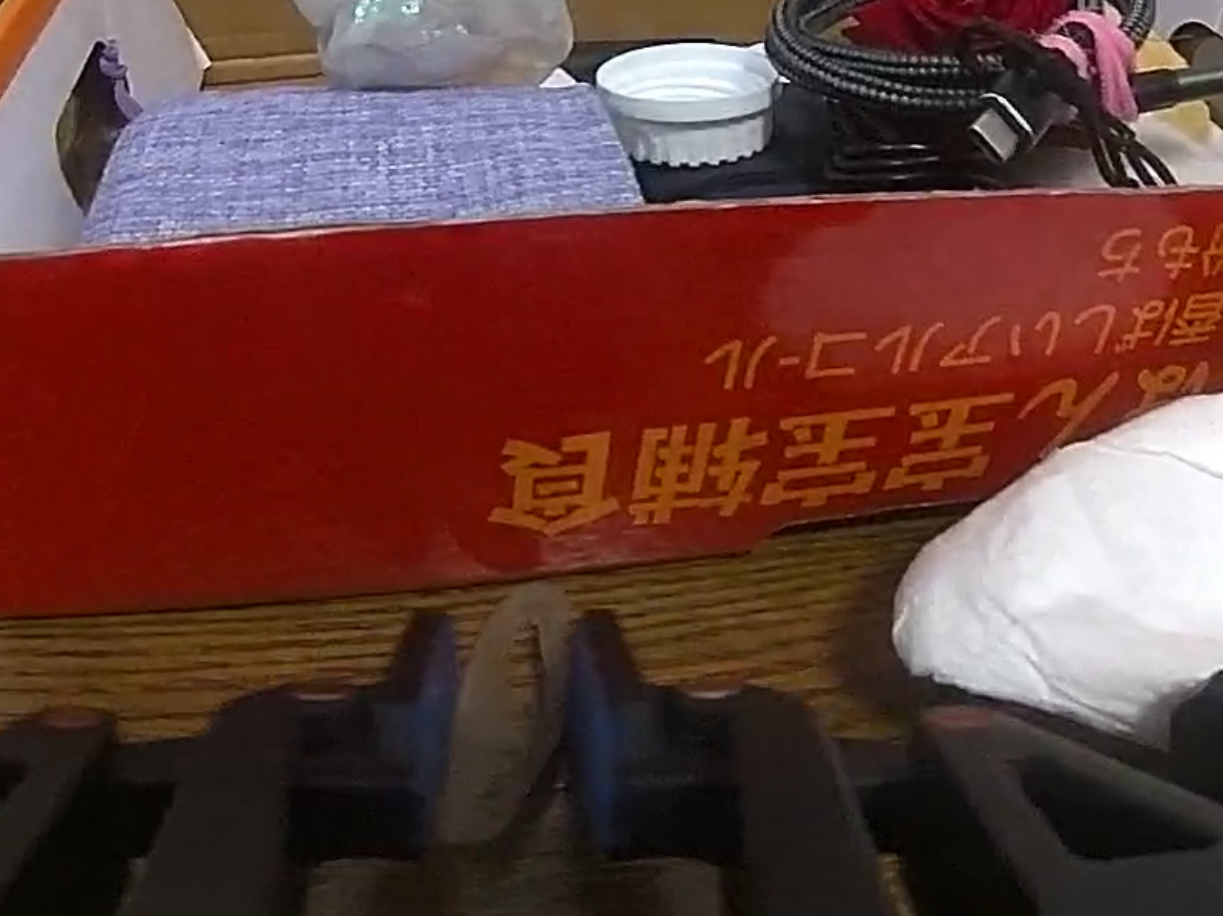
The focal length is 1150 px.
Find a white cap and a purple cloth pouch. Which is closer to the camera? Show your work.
White cap: pixel (686, 94), depth ~ 24.0 cm
Purple cloth pouch: pixel (356, 155), depth ~ 20.8 cm
Compare the depths: 20.8 < 24.0
Answer: purple cloth pouch
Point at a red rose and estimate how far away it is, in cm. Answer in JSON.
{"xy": [955, 9], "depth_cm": 21.2}
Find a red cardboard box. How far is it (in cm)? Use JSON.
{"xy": [295, 408], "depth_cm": 15.5}
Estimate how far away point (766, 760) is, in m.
0.089
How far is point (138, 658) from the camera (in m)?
0.175
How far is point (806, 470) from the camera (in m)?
0.178
